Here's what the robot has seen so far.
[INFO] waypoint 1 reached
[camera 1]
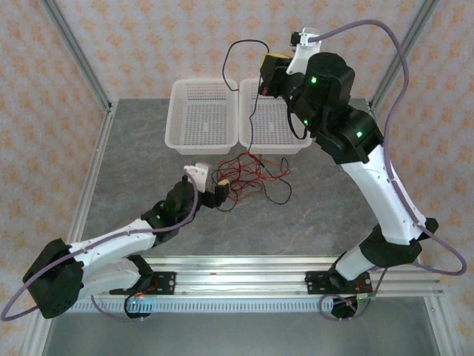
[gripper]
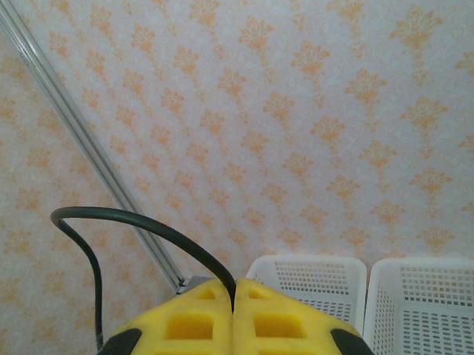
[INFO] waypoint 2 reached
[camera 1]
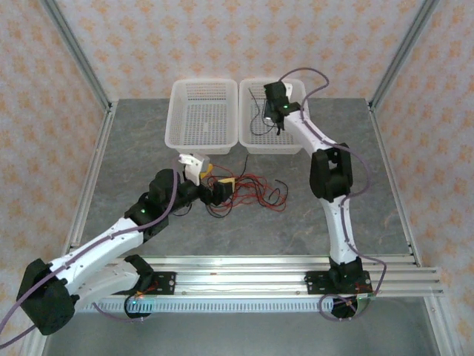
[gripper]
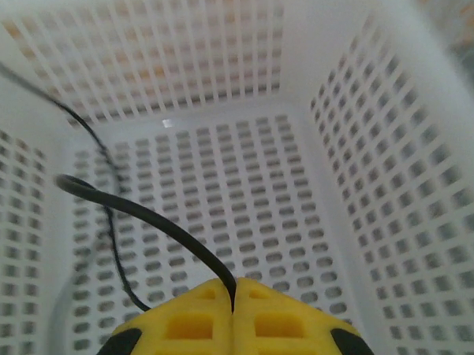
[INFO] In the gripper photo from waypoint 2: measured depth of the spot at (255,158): 22.8cm
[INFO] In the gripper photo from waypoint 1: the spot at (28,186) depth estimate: 65.6cm
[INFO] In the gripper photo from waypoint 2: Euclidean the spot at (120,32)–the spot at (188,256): 14.6cm
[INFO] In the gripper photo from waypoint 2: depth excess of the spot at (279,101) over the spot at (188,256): 4.2cm
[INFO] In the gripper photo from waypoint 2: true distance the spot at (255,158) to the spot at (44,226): 15.0cm
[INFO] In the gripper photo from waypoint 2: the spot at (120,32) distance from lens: 18.6cm
